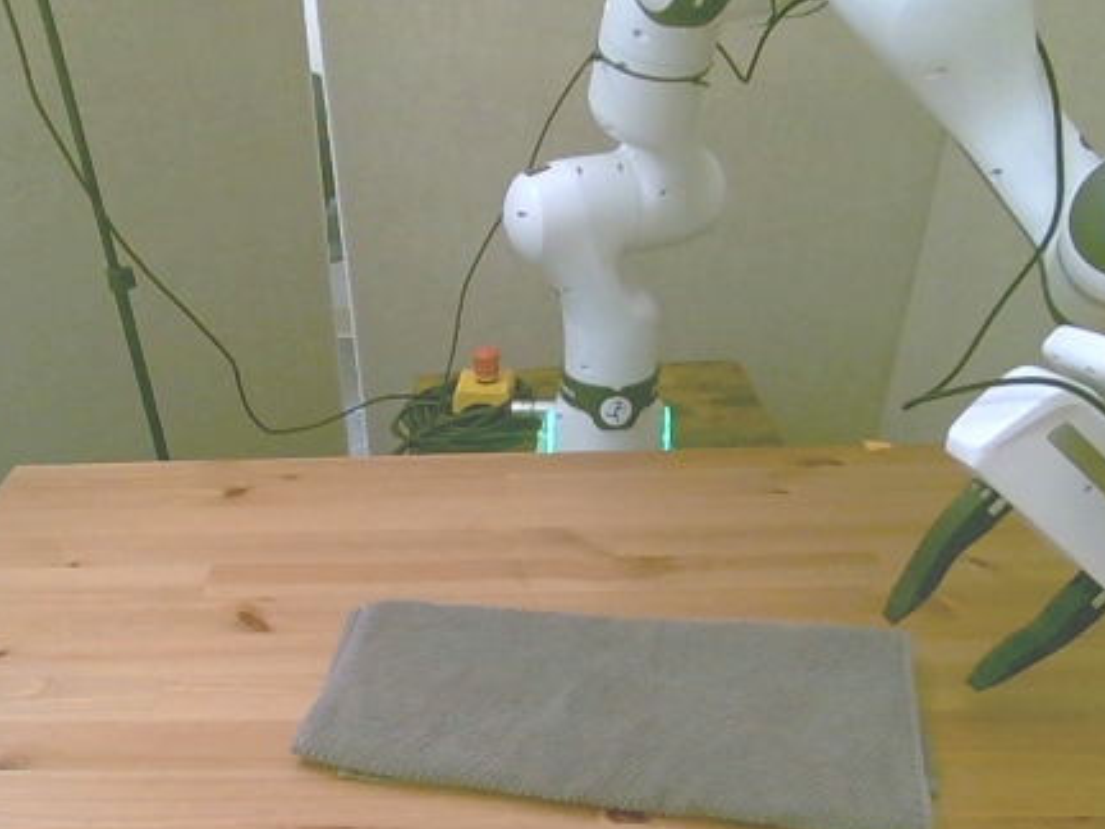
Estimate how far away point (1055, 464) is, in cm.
59.3
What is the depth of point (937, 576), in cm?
62.5
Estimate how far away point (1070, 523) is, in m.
0.609
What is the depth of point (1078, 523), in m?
0.609
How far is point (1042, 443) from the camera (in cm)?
58.7
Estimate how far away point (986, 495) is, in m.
0.606
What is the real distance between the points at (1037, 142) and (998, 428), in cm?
26.9
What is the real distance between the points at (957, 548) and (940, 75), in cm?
33.2
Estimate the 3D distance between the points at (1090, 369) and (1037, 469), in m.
0.062
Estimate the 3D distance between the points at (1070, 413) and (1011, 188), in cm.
23.3
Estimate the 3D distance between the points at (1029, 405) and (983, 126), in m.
0.265
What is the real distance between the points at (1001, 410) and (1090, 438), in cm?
5.8
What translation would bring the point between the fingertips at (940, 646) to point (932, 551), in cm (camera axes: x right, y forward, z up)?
-1.7, -2.7, 6.2
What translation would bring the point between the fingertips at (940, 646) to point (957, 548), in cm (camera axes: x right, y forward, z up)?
-0.8, -4.0, 6.4
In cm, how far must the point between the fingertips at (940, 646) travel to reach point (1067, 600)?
8.3
